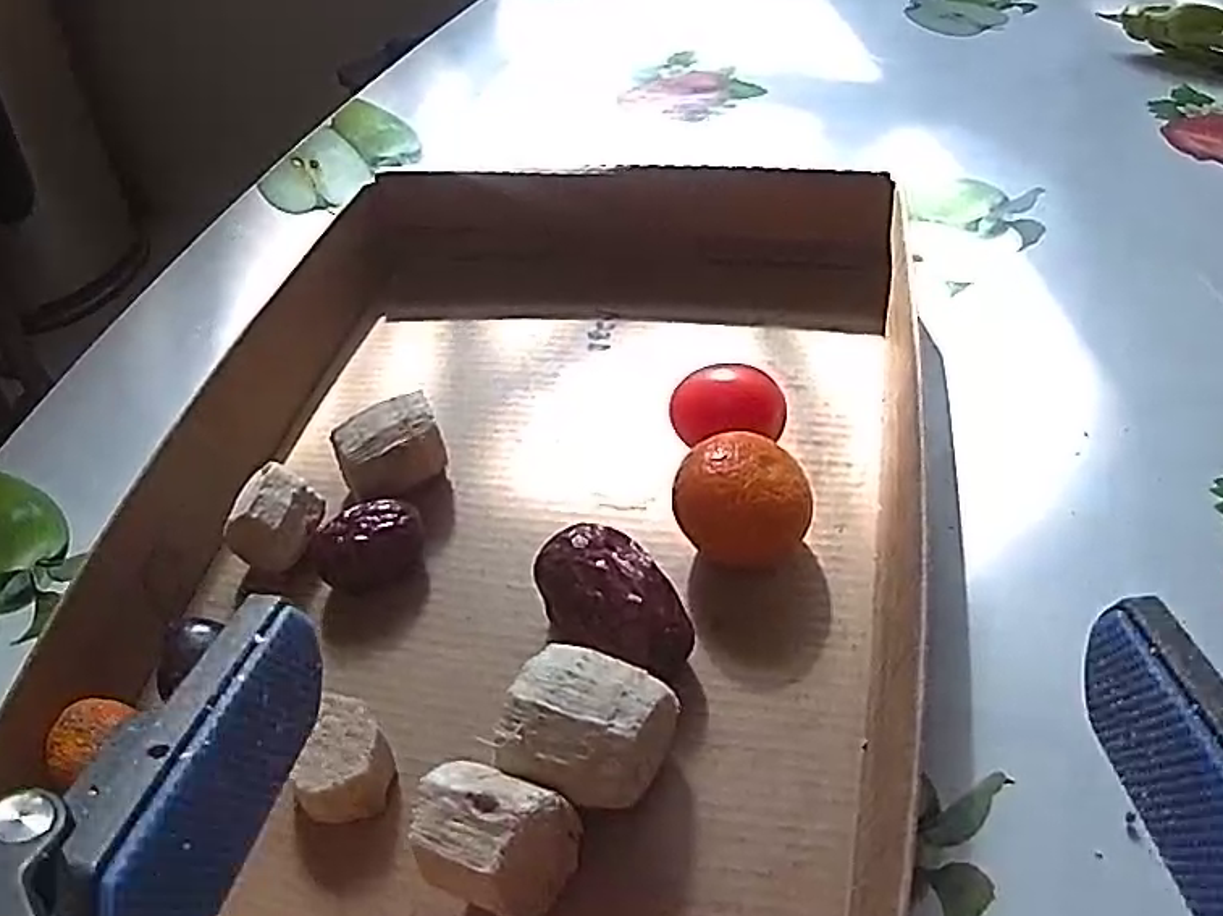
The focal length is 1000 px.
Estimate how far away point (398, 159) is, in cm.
45.1
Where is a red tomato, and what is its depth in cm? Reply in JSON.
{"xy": [722, 396], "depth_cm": 27.4}
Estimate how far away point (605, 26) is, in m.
0.58
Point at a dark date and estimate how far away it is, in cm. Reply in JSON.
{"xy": [606, 593], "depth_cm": 22.5}
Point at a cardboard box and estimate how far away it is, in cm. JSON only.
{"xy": [543, 309], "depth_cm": 35.3}
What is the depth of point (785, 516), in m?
0.24
